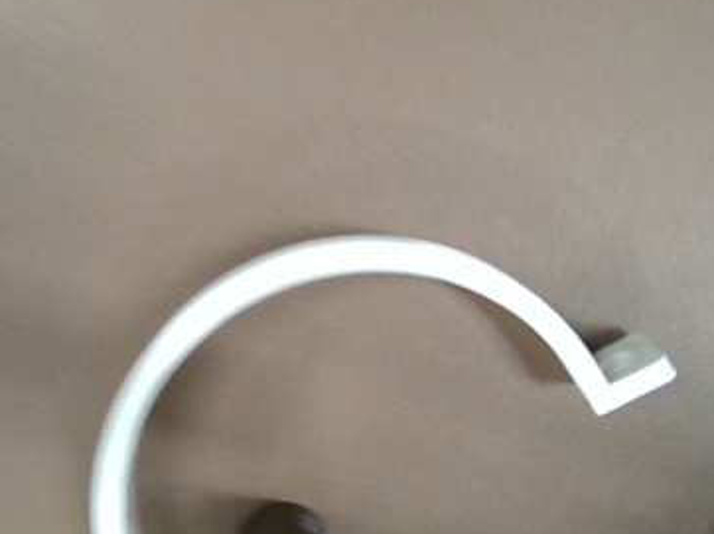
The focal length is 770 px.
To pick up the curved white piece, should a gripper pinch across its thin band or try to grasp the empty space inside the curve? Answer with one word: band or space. Band
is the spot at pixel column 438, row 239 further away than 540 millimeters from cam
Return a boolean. false
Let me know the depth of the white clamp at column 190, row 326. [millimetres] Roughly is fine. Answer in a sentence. It's roughly 203 millimeters from the lens.
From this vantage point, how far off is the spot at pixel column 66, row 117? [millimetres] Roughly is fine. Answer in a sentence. I'd estimate 217 millimeters.
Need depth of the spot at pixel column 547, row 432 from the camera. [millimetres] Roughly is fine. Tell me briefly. Around 245 millimeters.
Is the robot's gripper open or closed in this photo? Can't tell; no gripper fingers are clearly visible.
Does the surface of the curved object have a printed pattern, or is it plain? It is plain, with no printed pattern visible.
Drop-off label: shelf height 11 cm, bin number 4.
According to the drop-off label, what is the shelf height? The shelf height is 11 cm.
